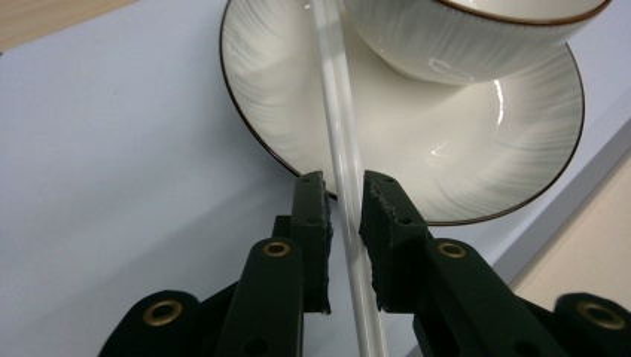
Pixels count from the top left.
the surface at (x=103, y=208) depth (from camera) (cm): 14
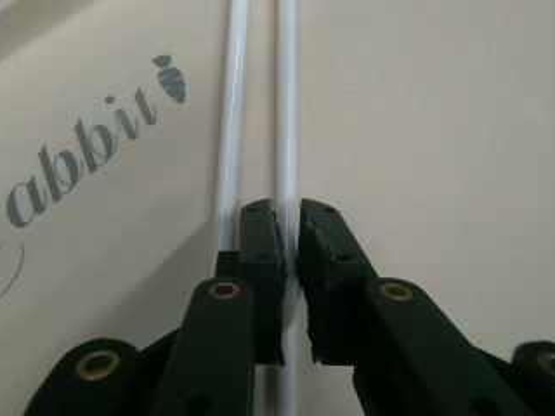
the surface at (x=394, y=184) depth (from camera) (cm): 13
